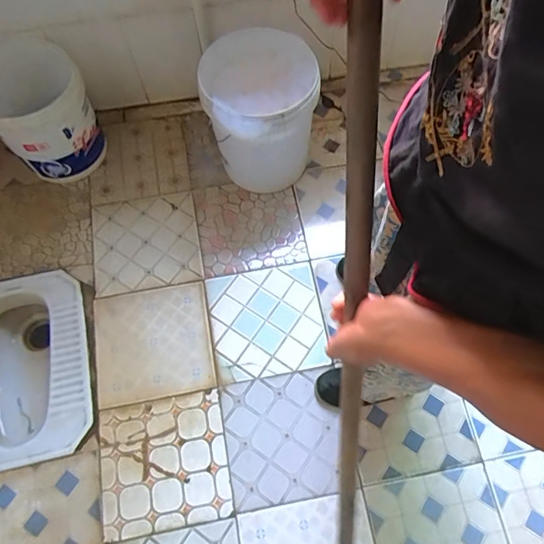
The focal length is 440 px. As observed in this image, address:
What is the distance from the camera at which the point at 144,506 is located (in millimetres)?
1000

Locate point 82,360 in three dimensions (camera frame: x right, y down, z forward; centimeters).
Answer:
(-47.5, 22.7, 113.0)

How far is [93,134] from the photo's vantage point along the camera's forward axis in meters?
1.289

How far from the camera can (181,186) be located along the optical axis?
4.400ft

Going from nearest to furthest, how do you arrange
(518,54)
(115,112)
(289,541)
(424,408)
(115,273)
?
(518,54) → (289,541) → (424,408) → (115,273) → (115,112)

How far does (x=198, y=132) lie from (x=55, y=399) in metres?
0.861

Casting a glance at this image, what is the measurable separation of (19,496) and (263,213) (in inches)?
36.21

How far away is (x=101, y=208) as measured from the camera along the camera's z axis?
1295 millimetres

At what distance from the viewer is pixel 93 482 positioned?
1.017m

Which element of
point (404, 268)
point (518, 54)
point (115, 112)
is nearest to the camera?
point (518, 54)

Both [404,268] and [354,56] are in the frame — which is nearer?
[354,56]

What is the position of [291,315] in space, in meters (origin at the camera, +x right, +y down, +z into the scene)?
(0.053, 0.121, 1.182)

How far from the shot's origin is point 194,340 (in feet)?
3.803

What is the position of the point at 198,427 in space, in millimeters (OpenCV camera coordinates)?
(-178, 382, 1068)

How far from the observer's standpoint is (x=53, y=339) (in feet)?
3.742

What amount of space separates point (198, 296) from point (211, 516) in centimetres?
53.8

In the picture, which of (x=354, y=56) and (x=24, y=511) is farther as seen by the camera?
(x=24, y=511)

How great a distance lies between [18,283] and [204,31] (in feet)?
2.756

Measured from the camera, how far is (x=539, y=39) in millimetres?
188

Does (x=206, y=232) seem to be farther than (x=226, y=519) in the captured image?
Yes

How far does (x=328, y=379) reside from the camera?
107.6 centimetres

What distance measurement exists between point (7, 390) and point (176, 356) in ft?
1.509

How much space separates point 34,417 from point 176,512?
470 millimetres
